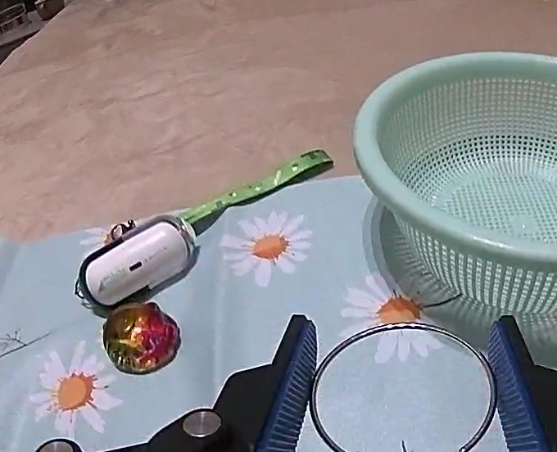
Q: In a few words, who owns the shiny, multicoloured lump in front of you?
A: Can't tell from the photo
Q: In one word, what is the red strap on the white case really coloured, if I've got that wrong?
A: Green
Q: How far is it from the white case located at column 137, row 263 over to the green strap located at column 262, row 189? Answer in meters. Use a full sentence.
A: The Euclidean distance from the white case located at column 137, row 263 to the green strap located at column 262, row 189 measures 0.106 meters.
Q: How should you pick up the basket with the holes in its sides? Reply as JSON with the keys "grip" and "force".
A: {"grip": "pinch the rim between the jaws", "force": "gentle but firm"}
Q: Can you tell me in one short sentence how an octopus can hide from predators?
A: It can change its skin's colour and texture to blend in.
